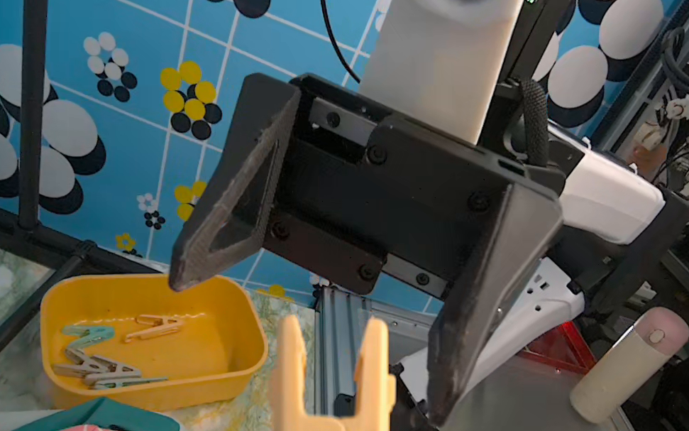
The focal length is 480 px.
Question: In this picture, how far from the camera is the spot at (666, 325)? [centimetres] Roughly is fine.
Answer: 74 cm.

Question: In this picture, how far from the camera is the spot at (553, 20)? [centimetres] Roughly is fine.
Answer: 25 cm.

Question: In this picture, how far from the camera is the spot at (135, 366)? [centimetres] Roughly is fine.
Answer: 56 cm.

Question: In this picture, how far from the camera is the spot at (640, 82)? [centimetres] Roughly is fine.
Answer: 66 cm.

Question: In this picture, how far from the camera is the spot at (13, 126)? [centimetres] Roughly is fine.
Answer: 67 cm.

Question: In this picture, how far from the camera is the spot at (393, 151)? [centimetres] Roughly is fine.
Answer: 18 cm.

